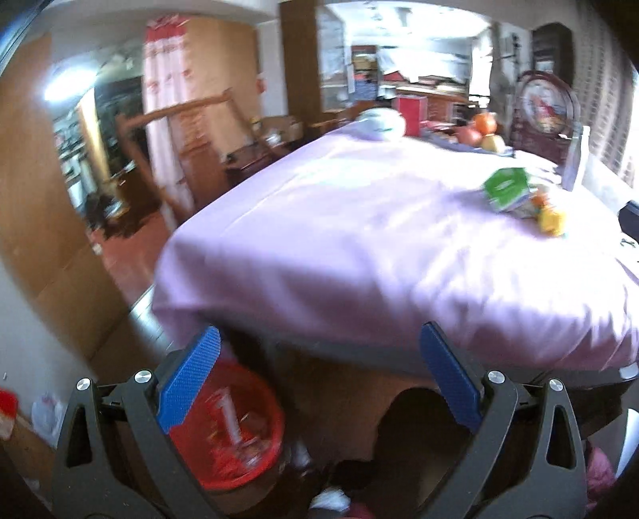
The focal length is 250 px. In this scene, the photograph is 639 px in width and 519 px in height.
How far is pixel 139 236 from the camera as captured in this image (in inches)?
81.42

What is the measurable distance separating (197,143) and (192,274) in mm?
701

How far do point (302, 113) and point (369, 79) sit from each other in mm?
3055

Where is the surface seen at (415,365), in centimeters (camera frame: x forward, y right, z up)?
(19.7, 8.8, -10.1)

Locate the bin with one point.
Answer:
(240,431)

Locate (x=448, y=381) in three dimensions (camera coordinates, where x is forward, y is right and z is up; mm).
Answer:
(75, 49, -48)

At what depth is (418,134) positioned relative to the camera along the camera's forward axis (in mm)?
678

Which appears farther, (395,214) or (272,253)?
(395,214)

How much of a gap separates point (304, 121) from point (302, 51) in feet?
2.605

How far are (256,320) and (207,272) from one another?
0.072 m

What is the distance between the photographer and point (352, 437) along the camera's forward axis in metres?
0.658

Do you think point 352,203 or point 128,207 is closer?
point 352,203

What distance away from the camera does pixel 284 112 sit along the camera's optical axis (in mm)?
2290

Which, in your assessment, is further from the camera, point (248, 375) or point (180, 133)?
point (180, 133)

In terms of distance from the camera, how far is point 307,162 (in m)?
0.457

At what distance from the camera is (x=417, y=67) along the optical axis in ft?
11.384

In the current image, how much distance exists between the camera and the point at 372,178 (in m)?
0.379

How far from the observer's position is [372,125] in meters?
0.595
